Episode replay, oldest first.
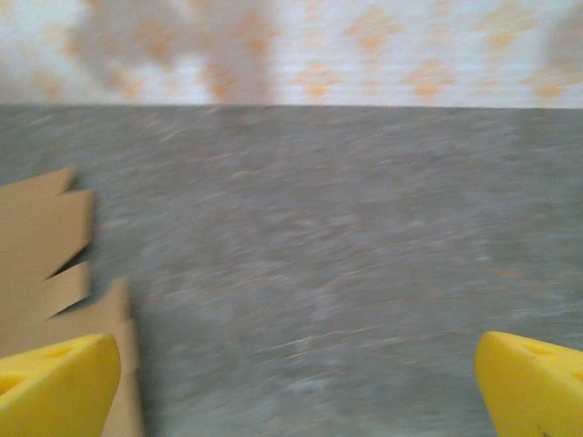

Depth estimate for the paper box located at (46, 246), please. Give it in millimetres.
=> around 361 mm
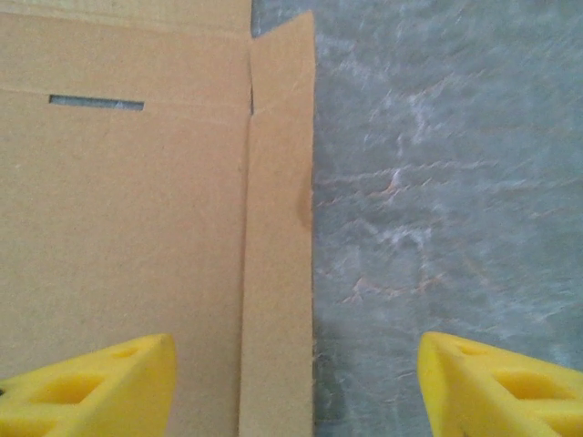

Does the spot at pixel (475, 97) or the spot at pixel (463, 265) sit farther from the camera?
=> the spot at pixel (475, 97)
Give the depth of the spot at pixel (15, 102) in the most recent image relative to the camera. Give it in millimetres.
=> around 155 mm
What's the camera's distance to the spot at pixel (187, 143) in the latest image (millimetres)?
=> around 163 mm
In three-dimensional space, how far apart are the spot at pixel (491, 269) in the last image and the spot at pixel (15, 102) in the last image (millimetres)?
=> around 231 mm
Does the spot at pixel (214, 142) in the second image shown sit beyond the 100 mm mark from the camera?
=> yes
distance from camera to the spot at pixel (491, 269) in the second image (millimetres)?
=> around 170 mm
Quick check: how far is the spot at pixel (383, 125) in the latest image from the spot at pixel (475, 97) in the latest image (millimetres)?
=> around 59 mm
